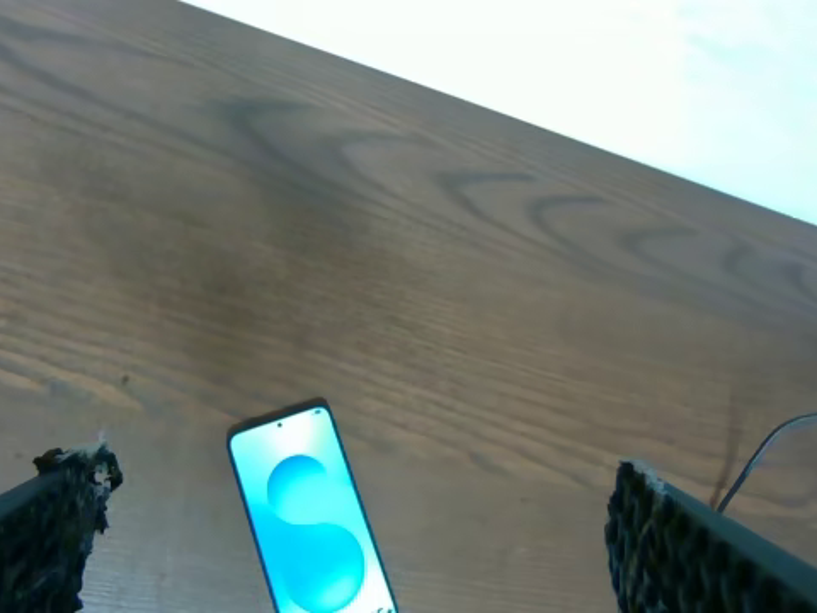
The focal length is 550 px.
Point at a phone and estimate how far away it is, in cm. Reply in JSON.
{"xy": [320, 562], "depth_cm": 36.2}
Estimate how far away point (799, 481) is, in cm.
52.1
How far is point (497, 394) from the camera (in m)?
0.455
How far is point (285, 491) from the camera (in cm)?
37.1
